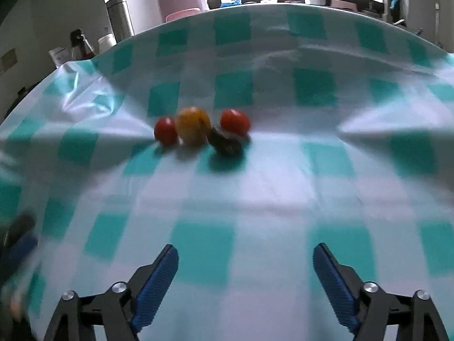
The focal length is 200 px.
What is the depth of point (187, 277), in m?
0.14
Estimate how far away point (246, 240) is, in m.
0.15
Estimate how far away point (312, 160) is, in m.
0.20
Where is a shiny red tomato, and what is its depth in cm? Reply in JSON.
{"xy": [235, 122], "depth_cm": 22.0}
